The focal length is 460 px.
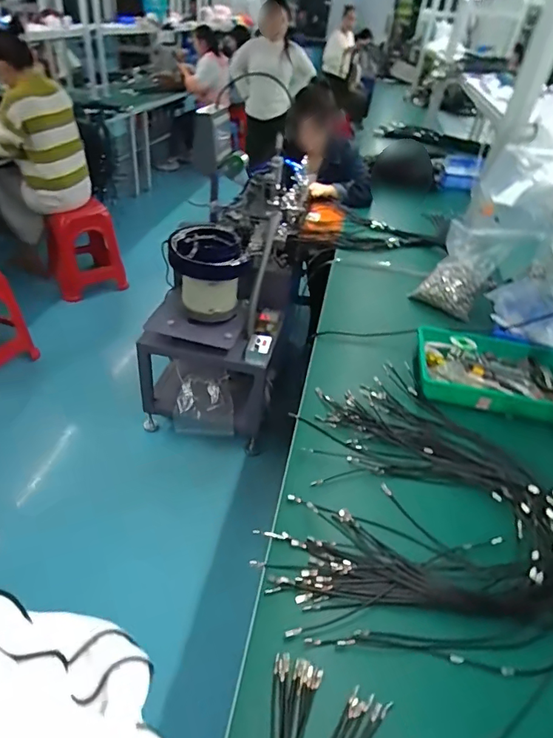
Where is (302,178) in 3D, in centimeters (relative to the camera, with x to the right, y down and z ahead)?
(9.8, -74.0, 183.1)

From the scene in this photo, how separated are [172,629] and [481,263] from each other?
1.614 m

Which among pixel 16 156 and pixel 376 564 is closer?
pixel 376 564

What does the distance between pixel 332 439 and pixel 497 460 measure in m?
0.314

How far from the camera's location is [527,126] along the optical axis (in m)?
1.203

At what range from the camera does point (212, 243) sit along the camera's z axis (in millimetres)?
1620

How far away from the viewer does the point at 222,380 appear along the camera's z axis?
196.5cm

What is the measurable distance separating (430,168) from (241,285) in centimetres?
126.9

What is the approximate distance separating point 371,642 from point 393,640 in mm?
31

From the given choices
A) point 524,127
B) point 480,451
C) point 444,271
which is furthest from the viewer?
point 444,271

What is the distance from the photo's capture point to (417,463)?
3.080ft

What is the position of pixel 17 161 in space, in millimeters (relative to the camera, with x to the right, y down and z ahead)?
(-1262, -1009, 2199)

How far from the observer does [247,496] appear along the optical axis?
5.638ft

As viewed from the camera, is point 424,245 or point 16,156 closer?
point 424,245

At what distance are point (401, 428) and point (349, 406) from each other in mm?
120

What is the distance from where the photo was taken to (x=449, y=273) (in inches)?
55.85

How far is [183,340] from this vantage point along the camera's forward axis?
1.637 metres

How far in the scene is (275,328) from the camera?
171.2cm

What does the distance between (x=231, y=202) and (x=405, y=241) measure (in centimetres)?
70.5

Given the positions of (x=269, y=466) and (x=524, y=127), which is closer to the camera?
(x=524, y=127)

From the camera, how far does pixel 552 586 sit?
73.2 centimetres

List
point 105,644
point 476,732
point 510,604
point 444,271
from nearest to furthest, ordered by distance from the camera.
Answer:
point 105,644 → point 476,732 → point 510,604 → point 444,271

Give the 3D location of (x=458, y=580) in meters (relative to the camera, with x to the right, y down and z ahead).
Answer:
(0.278, 0.326, 0.729)
